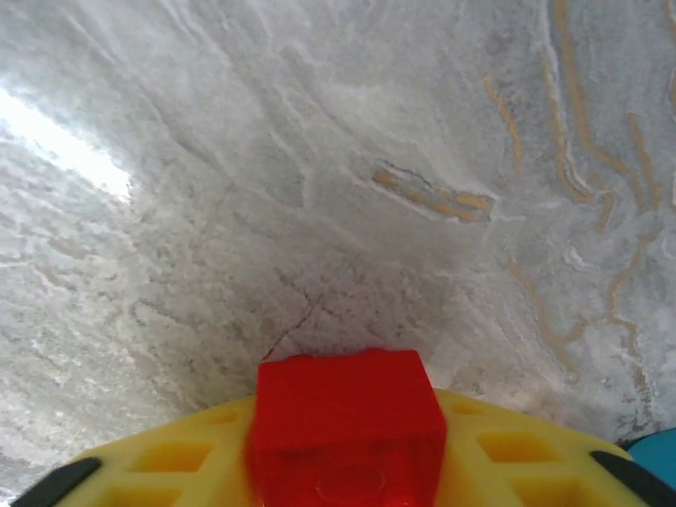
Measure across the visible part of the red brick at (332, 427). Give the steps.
Physical span: about 3.3 cm
Endpoints: (251, 427), (445, 427)
Apparent span = 445 - 251 = 194 px
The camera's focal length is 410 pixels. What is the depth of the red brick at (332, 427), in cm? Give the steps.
Distance from the camera = focal length * physical span / apparent span = 410 * 3.3 / 194 = 7.0 cm
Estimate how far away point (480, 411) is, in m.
0.077
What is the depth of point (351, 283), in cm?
7.9
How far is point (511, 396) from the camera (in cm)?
10.3
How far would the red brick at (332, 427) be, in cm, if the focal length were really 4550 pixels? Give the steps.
Distance from the camera = focal length * physical span / apparent span = 4550 * 3.3 / 194 = 77.4 cm
